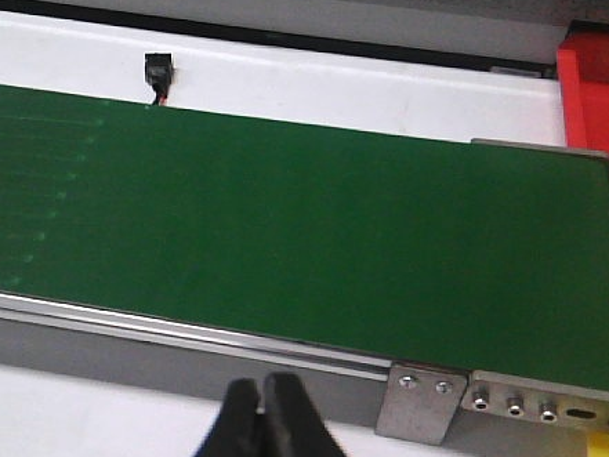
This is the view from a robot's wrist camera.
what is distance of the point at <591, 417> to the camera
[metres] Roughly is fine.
Around 0.30 metres.
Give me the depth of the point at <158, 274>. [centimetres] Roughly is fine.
Depth: 32 centimetres.
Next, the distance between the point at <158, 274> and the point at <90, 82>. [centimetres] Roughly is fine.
Roughly 27 centimetres in a straight line.
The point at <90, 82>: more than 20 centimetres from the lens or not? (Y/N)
Y
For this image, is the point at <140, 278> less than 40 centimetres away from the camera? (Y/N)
Y
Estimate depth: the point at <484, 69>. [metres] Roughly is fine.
Somewhere near 0.56 metres.
